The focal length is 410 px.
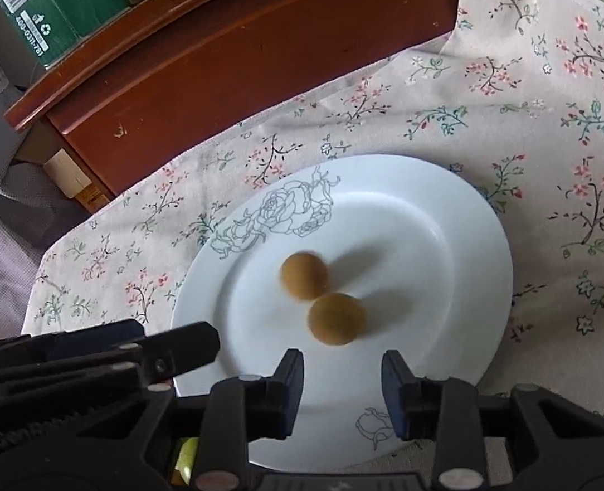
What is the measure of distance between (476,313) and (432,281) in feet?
0.112

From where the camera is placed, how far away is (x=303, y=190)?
0.288m

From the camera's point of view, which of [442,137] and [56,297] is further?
[56,297]

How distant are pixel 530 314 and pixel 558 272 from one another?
0.095ft

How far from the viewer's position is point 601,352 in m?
0.147

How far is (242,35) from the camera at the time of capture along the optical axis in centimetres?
32.5

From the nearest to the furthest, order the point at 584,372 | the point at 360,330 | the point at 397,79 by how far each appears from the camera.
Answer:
1. the point at 584,372
2. the point at 360,330
3. the point at 397,79

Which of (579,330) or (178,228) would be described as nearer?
(579,330)

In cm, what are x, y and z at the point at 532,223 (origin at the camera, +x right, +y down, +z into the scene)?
(12.8, -1.3, 20.6)

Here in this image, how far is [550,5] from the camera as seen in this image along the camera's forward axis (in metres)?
0.219

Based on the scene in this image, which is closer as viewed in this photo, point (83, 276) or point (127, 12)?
point (127, 12)

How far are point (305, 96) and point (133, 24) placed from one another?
172 mm

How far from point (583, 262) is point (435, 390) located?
0.139 metres

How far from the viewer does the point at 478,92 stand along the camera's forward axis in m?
0.290

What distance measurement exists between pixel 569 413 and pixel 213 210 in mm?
312

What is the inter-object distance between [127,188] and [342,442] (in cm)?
36.4

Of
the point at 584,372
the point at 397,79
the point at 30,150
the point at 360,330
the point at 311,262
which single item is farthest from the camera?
the point at 30,150

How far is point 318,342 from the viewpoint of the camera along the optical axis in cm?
21.6

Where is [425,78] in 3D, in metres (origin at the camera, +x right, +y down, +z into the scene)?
(0.103, -0.143, 0.322)

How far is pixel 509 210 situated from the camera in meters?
0.219

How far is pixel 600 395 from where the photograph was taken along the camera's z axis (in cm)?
13.6

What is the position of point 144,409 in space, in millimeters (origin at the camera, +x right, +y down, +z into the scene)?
(-36, 36, 83)

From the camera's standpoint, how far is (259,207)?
0.295 meters
